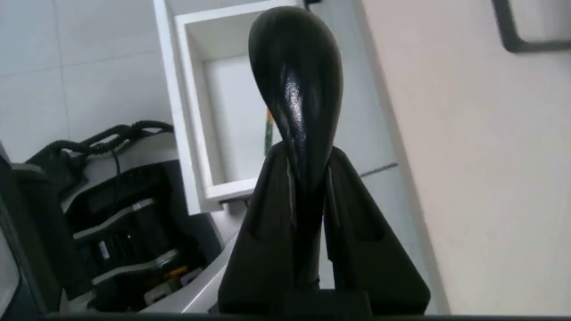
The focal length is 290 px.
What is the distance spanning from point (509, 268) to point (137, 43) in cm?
120.6

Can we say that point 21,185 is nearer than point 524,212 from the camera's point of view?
No

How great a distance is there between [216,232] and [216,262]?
0.244 ft

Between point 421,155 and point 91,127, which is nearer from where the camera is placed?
point 421,155

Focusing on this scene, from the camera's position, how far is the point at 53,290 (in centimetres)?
23.3

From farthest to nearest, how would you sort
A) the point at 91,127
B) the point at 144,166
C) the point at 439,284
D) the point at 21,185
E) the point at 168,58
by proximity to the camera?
the point at 91,127 → the point at 144,166 → the point at 168,58 → the point at 21,185 → the point at 439,284

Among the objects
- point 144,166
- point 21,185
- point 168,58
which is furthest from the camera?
point 144,166

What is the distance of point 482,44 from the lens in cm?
20.9

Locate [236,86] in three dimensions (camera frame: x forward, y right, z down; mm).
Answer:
(623, -101, -157)

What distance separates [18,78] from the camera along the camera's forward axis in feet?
3.42

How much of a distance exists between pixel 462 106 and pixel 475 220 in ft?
0.25

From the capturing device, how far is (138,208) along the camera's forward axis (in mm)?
785

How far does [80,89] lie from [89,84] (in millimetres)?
37

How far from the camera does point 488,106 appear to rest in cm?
20.2

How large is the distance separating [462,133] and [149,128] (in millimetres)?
812

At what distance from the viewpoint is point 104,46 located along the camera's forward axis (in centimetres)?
105.3

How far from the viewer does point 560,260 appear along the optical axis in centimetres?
19.1

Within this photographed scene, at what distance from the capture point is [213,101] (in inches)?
24.31

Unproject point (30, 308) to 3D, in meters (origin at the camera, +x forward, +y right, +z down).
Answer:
(0.217, -0.190, 0.112)

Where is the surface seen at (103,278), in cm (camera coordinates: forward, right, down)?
(67.8, -42.6, 28.1)

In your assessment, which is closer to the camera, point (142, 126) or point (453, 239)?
point (453, 239)

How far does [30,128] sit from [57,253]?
989 mm

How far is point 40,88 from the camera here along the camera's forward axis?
3.399 ft
